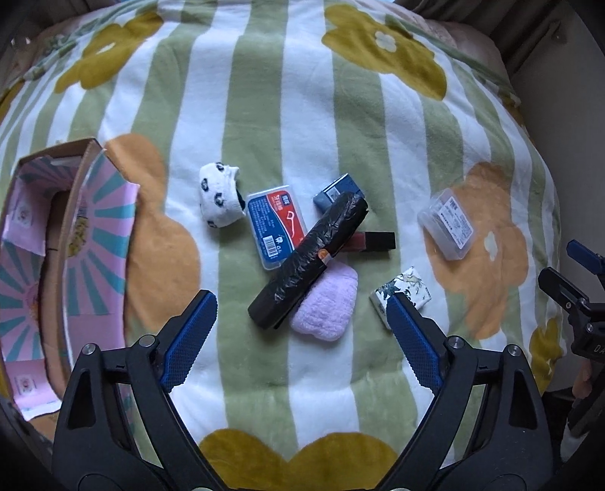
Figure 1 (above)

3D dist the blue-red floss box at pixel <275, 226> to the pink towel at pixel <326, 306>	0.088 metres
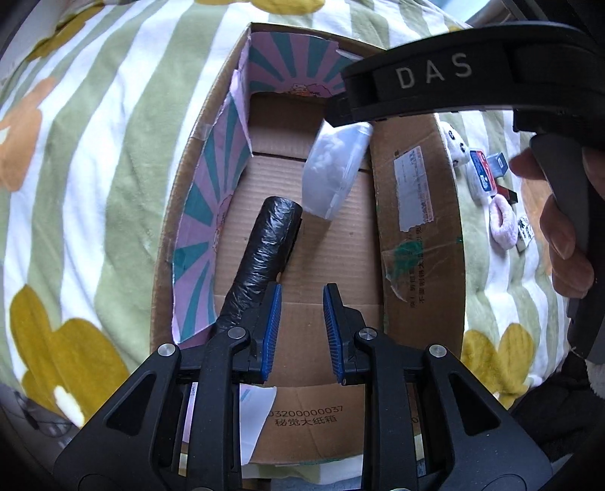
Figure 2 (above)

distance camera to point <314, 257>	0.203 metres
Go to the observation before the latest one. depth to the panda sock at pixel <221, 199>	0.206 metres
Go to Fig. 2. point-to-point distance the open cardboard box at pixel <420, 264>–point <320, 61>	0.202 metres
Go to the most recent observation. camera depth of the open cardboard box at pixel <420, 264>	0.153 metres
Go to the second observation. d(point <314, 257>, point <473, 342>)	0.226 metres
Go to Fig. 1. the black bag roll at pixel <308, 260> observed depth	0.193 metres
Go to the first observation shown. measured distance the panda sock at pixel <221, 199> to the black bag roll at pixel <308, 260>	0.097 metres
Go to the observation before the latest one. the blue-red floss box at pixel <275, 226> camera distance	0.220 metres
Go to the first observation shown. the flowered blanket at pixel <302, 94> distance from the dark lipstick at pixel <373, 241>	0.200 metres
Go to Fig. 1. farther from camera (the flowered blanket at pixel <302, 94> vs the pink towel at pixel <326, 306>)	the flowered blanket
